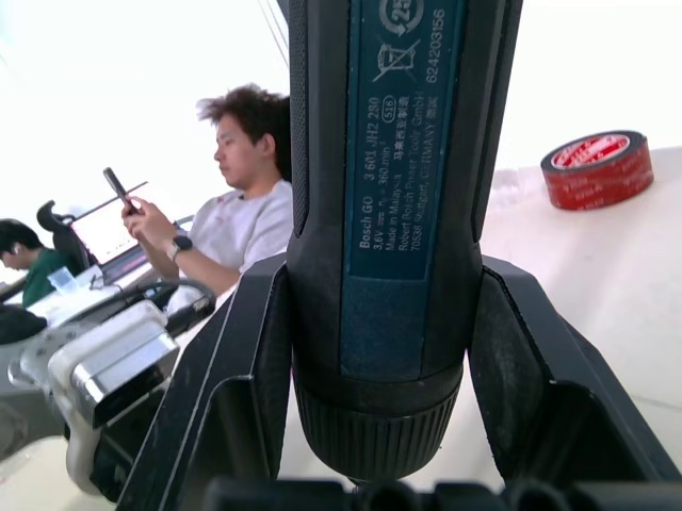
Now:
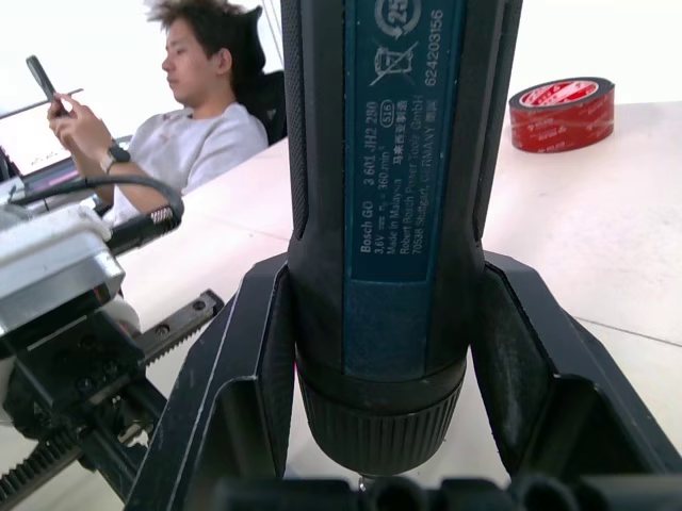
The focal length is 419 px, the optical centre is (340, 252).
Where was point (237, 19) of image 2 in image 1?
[276, 107]
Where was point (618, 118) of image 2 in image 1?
[657, 166]
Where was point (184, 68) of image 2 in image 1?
[234, 156]
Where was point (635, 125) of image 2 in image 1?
[675, 172]
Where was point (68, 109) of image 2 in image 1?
[137, 207]
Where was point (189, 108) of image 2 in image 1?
[240, 190]
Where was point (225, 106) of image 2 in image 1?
[272, 185]
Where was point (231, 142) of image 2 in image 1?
[281, 218]
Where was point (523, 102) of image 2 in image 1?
[555, 163]
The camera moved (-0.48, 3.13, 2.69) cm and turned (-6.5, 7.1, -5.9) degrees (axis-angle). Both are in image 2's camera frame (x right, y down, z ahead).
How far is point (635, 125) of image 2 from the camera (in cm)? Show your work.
Same point in image 1: (675, 172)
Lens distortion: too large to triangulate
Estimated depth ≈ 41.0 cm
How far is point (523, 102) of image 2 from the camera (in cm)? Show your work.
Same point in image 1: (555, 163)
Lens distortion: small
With the camera's turn undone = (555, 163) rotated by (6.5, -7.1, 5.9) degrees = (508, 138)
Disparity in y = 138 − 102 = 36 px
Pixels from centre = 138 − 252 = -114 px
Depth = (focal length × move down − pixels from centre × move ahead) ÷ disparity = (419 × 3.13 − (-114) × 2.69) ÷ 36 = (1311.47 − (-306.66)) ÷ 36 = 1618.13 ÷ 36 = 44.9 cm
